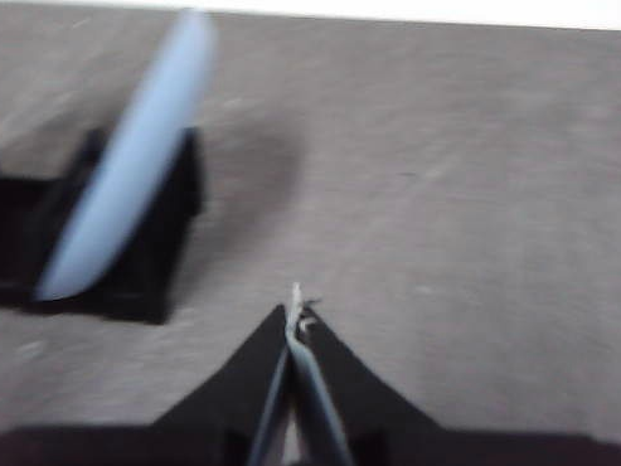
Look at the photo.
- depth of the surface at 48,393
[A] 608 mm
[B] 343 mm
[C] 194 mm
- [B] 343 mm
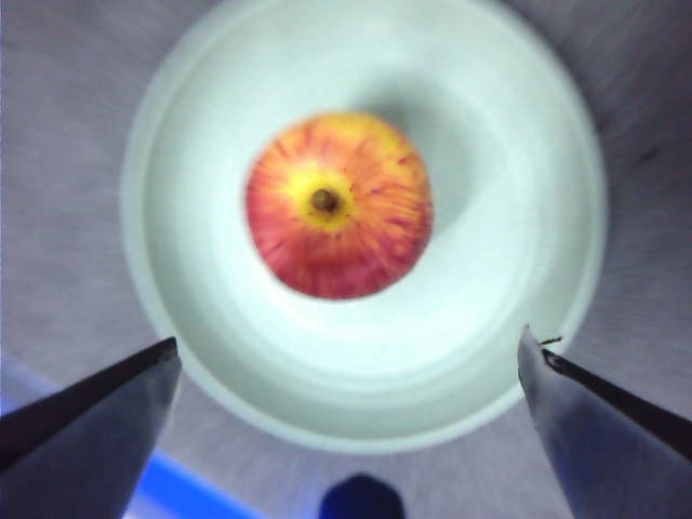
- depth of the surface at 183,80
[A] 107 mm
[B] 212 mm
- [B] 212 mm
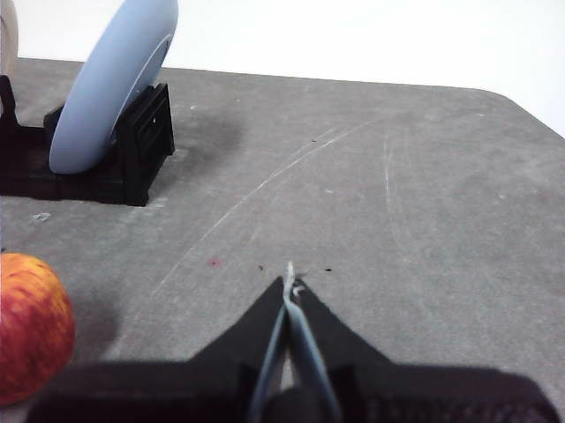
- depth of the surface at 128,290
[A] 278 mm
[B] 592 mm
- [A] 278 mm
